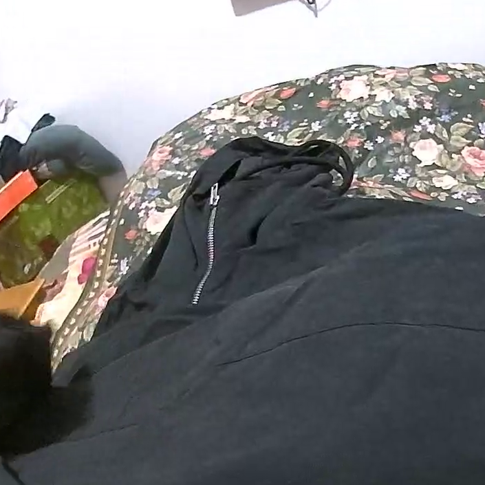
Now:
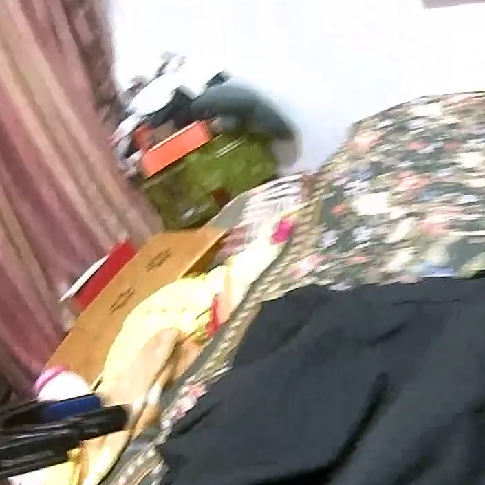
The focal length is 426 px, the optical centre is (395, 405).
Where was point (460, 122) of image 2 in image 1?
[252, 119]
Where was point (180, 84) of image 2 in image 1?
[7, 133]
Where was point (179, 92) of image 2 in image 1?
[7, 141]
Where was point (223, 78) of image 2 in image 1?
[49, 120]
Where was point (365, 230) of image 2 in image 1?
hidden
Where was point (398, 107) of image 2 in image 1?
[195, 116]
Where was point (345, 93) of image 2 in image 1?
[165, 116]
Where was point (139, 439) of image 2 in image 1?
out of view
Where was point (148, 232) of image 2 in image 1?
out of view
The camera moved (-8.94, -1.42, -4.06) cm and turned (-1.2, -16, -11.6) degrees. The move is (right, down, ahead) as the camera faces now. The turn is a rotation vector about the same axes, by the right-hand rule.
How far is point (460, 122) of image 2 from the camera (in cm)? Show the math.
Match in image 1: (252, 119)
Lens distortion: too large to triangulate
Depth ≈ 63.4 cm
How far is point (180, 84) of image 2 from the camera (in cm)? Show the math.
Match in image 1: (7, 133)
Lens distortion: too large to triangulate
Depth ≈ 111.4 cm
